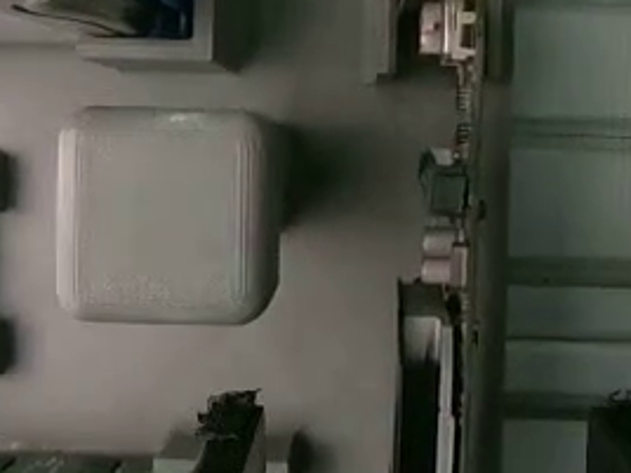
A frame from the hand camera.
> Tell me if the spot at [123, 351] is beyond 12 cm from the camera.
yes
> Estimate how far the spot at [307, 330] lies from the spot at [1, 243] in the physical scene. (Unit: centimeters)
9.0
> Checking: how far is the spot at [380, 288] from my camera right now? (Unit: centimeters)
26.6
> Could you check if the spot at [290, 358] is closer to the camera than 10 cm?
no
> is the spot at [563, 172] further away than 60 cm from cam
no
